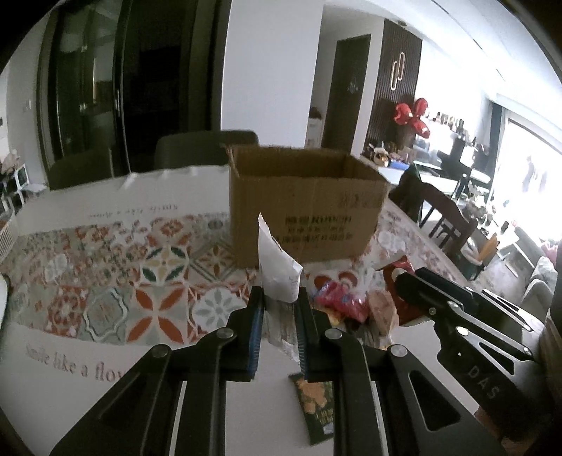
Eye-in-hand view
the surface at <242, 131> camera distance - 683 mm.
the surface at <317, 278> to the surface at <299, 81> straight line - 1367 mm.
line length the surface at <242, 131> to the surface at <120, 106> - 1140 mm.
